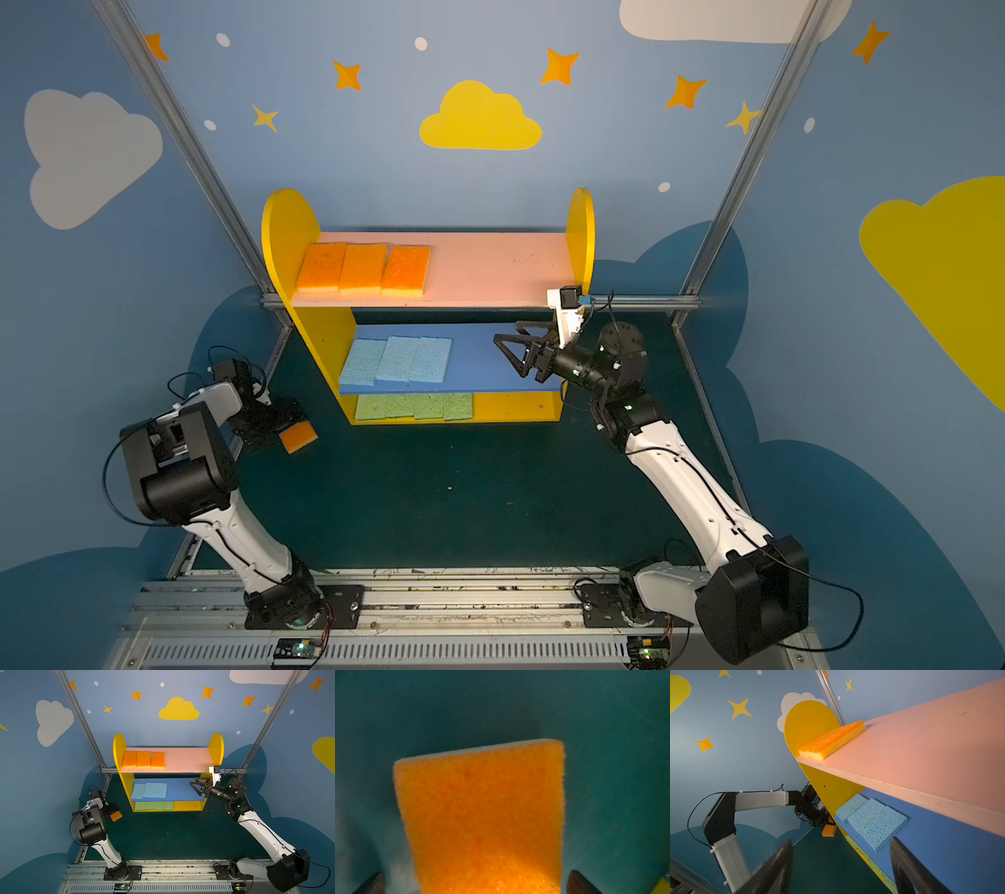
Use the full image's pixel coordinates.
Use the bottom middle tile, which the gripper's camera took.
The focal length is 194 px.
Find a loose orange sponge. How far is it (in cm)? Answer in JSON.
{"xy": [481, 817], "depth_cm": 8.0}
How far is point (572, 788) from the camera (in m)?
0.113
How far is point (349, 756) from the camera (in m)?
0.084
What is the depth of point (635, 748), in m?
0.115
